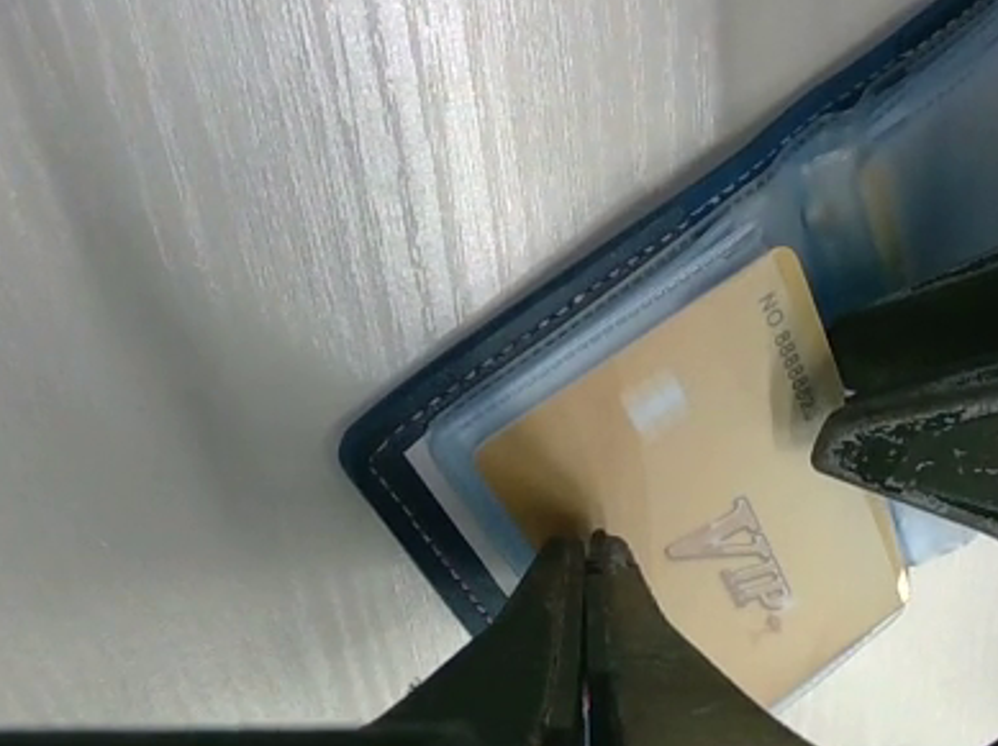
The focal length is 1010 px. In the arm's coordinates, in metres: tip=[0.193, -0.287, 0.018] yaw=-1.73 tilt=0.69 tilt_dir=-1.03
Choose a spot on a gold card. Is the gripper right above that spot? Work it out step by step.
Gold card: at (673, 449)
Going straight down, the gripper lands at: (557, 535)
Error right in the image: about 0.015 m
Error up in the image: about 0.015 m
Image right, in the arm's axes = (cos(yaw), sin(yaw)) = (cos(-1.73), sin(-1.73)) = (-0.159, -0.987)
Image up, in the arm's axes = (-sin(yaw), cos(yaw)) = (0.987, -0.159)
Move = error right * image right + error up * image up = 0.015 * (-0.159, -0.987) + 0.015 * (0.987, -0.159) = (0.012, -0.017) m
New position = tip + move = (0.193, -0.287) + (0.012, -0.017) = (0.205, -0.304) m
Distance to move = sqrt(0.012^2 + (-0.017)^2) = 0.021 m
Lined up (within 0.02 m)? 0.021 >= 0.02, so no
